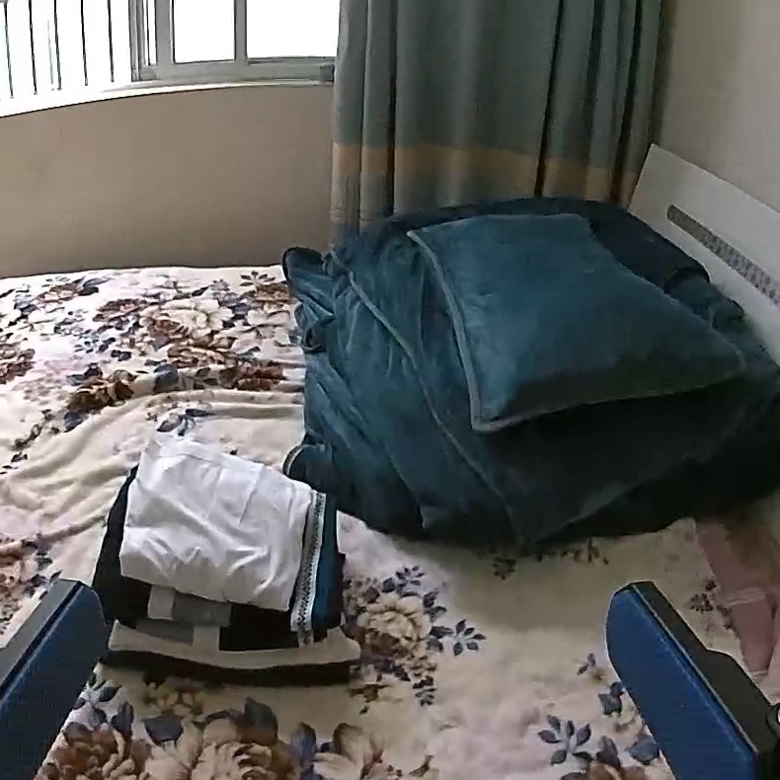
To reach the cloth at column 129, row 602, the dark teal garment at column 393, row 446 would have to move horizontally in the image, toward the left.
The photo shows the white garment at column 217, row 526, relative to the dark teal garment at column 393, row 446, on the left.
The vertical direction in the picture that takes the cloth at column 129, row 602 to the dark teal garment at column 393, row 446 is up.
